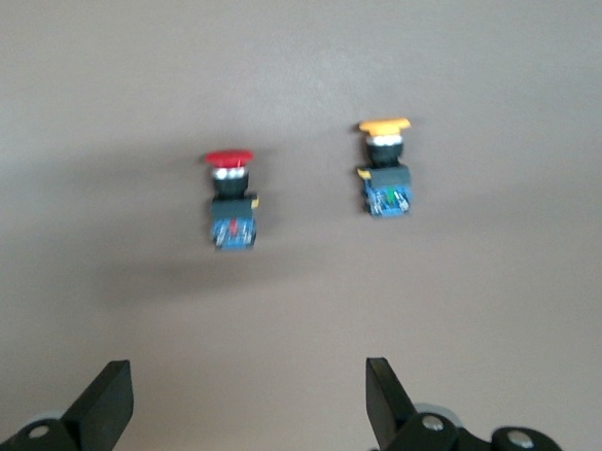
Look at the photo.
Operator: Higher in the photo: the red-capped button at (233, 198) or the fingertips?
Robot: the red-capped button at (233, 198)
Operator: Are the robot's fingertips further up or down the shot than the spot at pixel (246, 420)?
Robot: up
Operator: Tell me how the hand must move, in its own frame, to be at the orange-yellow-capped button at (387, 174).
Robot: right 10.1 cm; up 7.8 cm; forward 16.1 cm
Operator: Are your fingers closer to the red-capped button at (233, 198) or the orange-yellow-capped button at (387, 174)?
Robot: red-capped button
